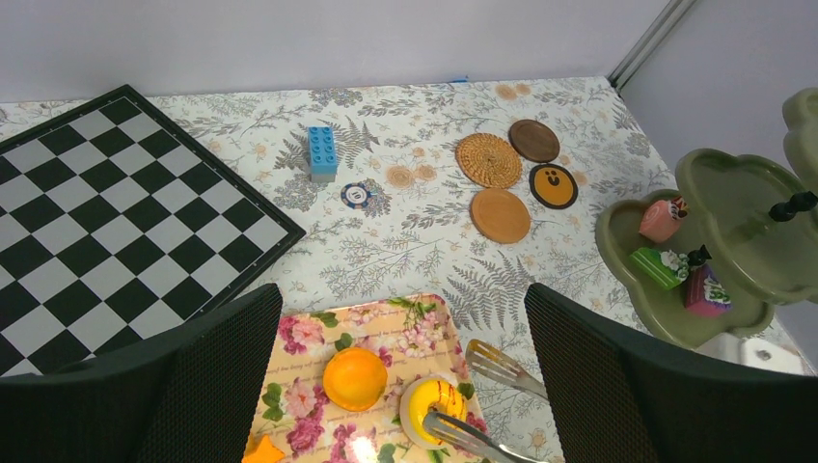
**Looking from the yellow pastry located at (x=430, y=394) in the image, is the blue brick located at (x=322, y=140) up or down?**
up

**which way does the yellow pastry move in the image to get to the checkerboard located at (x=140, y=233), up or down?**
up

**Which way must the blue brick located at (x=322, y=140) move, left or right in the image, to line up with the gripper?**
right

